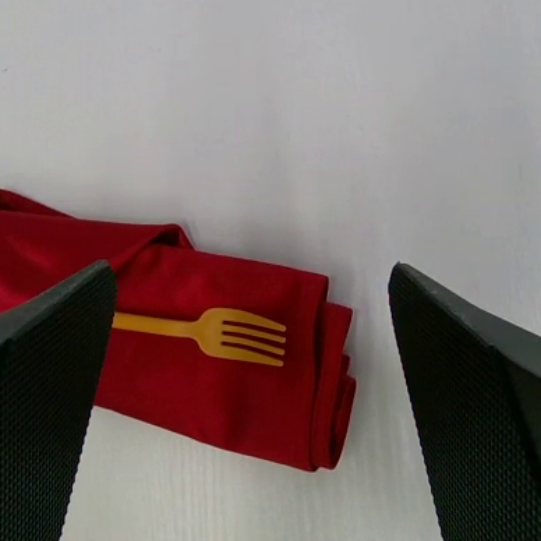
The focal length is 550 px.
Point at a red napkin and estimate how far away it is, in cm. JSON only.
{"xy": [21, 264], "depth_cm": 27.2}
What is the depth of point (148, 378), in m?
0.256
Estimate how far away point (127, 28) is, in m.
0.319
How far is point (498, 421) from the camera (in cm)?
8.5
